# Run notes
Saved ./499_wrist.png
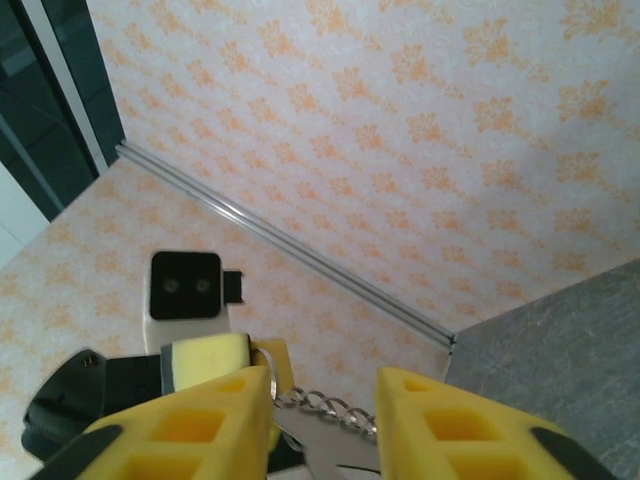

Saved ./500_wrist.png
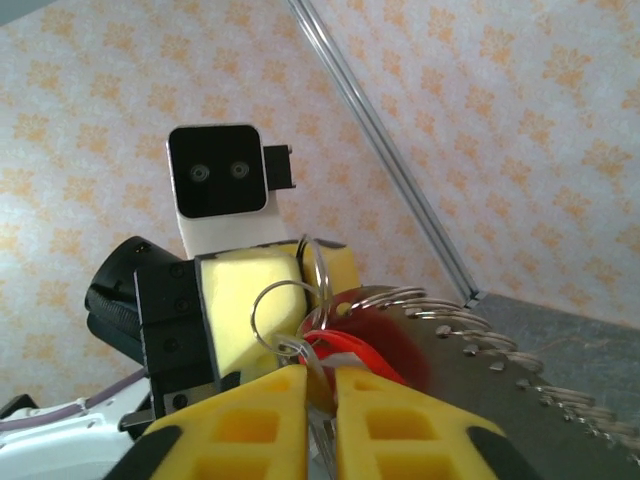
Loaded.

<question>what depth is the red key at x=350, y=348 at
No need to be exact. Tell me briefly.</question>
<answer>The depth is 99 mm.</answer>
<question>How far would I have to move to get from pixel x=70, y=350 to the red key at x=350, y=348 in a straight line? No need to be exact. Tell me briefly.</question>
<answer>That's roughly 771 mm.</answer>
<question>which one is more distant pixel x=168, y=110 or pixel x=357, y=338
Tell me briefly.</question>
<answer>That would be pixel x=168, y=110.</answer>
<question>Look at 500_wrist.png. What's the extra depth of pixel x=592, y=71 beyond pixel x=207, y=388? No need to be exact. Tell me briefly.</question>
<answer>Roughly 261 mm.</answer>
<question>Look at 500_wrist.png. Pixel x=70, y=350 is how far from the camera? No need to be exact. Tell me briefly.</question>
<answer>692 mm from the camera.</answer>
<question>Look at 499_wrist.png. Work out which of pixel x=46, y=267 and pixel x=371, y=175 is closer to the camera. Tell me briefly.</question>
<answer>Pixel x=371, y=175, by the look of it.</answer>
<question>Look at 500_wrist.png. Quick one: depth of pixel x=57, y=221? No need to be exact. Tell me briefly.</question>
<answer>The camera is 677 mm from pixel x=57, y=221.</answer>
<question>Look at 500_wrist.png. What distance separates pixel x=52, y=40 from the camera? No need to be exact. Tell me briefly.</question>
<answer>I'd say 661 mm.</answer>
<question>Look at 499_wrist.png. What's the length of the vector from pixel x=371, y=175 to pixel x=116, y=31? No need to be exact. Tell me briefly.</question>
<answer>515 mm</answer>
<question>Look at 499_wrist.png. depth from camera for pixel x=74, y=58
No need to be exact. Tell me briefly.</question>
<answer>It's about 2341 mm away.</answer>
